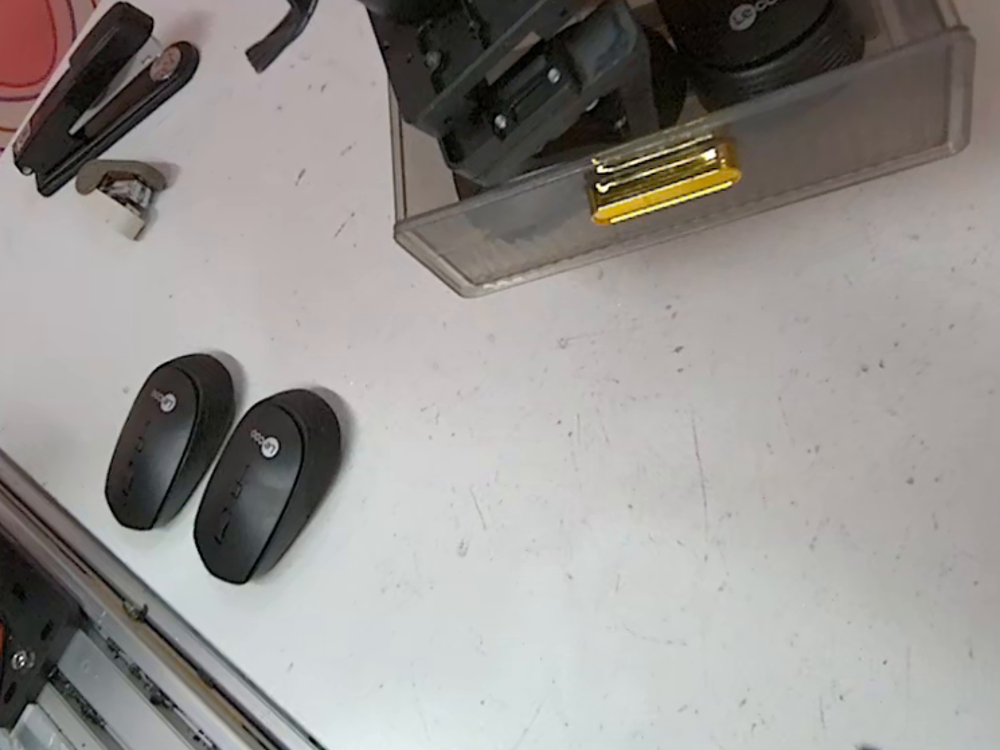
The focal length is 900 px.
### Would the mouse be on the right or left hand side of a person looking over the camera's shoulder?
left

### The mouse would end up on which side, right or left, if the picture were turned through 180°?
right

